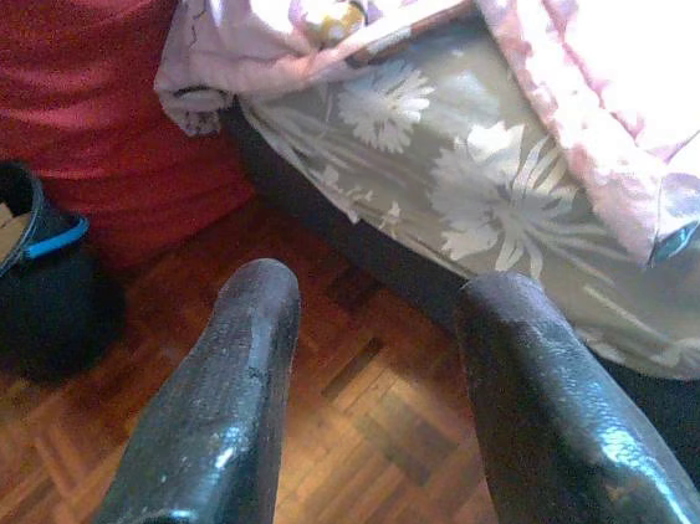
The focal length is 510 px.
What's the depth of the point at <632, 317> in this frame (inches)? 15.4 in
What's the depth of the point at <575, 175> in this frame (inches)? 14.5 in
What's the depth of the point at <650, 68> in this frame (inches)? 14.8 in
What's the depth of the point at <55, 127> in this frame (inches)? 27.8 in
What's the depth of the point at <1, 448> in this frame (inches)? 31.5 in
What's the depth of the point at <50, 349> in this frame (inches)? 30.1 in
